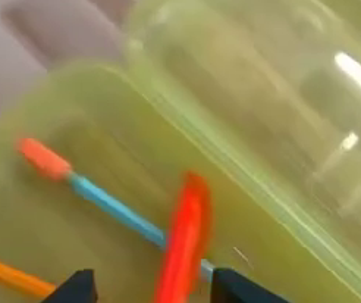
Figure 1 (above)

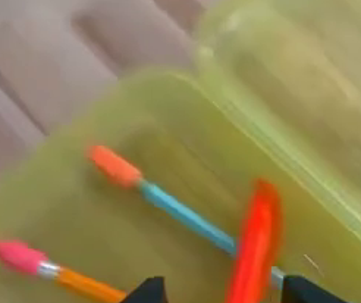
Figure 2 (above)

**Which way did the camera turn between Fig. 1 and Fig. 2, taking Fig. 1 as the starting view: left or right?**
left

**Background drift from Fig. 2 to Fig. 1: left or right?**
left

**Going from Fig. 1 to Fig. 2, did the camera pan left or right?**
left

